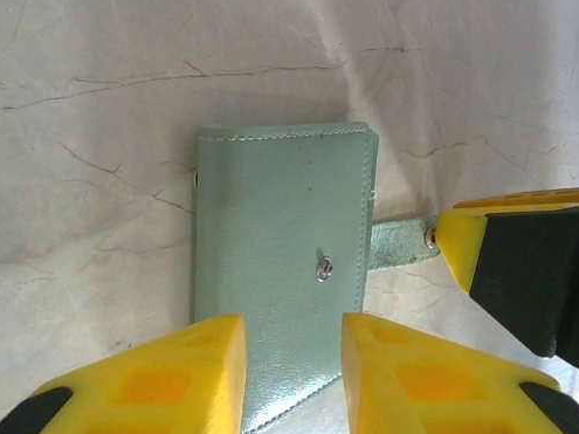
Operator: Tell me: right or left, which direction moves the gripper toward the small metal snap?
Robot: right
Operator: Is the Euclidean distance from the gripper fingertips to the card holder at pixel x=284, y=221 at most 2.3cm?
Robot: no
